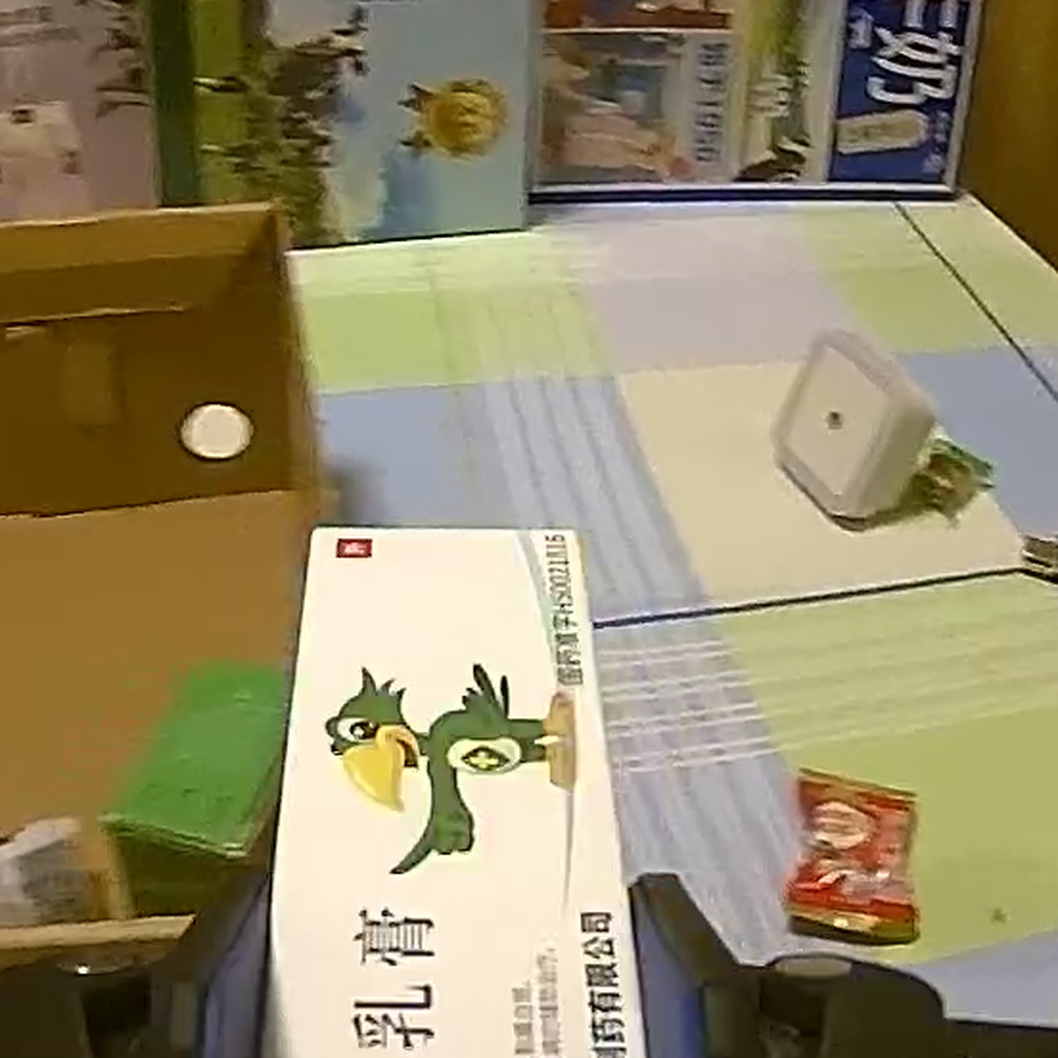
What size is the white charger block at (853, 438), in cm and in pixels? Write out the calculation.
Real size ≈ 7.2 cm
Edges: (818, 509), (894, 359)
Size in pixels = √((894 − 818)² + (509 − 359)²) = 168 px
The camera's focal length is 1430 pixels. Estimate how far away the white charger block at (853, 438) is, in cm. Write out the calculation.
Depth = focal length × real size / size in pixels = 1430 × 7.2 / 168 = 61.3 cm
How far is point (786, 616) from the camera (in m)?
0.544
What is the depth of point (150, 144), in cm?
72.8
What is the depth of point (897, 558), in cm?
57.1
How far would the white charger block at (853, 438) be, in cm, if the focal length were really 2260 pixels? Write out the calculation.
Depth = focal length × real size / size in pixels = 2260 × 7.2 / 168 = 96.9 cm
